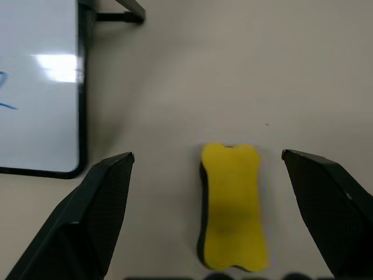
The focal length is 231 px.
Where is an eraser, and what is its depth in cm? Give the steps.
Pixel: (232, 205)
Edge pixels: (233, 266), (235, 144)
Size in pixels = sqrt((235 - 233)^2 + (266 - 144)^2) = 122 px
Real size: about 7.5 cm
Depth = focal length * real size / size in pixels = 231 * 7.5 / 122 = 14.2 cm
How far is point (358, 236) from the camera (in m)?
0.061
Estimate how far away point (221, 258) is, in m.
0.134
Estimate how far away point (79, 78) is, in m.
0.133
